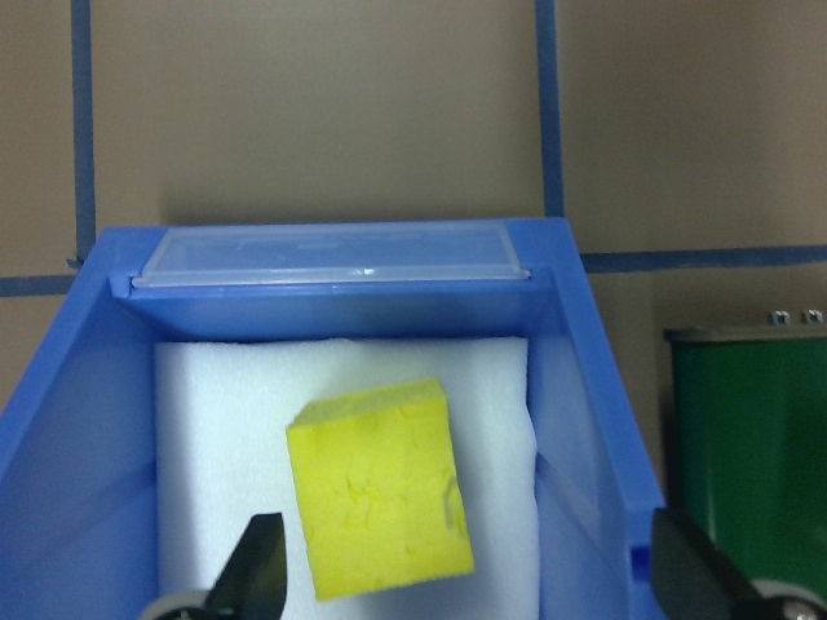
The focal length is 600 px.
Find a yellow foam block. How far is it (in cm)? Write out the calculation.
Location: (371, 452)
Edges: (299, 503), (455, 475)
Apparent size = √((455 − 299)² + (503 − 475)²) = 158 px
Actual size ≈ 5.7 cm
Depth = focal length × actual size ÷ apparent size = 600 × 5.7 ÷ 158 = 21.6 cm
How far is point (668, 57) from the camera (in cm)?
30.8
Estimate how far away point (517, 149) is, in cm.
30.9
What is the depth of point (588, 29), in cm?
30.8
